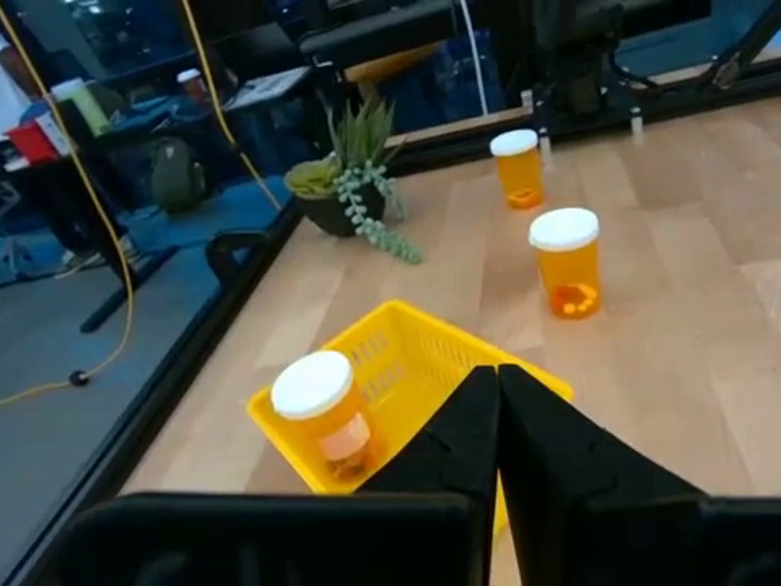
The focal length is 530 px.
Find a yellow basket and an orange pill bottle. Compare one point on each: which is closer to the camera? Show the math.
Yellow basket: pixel (410, 352), depth: about 35.4 cm
Orange pill bottle: pixel (318, 397), depth: about 27.2 cm
Comparison: 27.2 < 35.4
Closer to the camera: orange pill bottle
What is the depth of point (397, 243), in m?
0.512
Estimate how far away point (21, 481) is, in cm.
177.0
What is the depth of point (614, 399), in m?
0.305
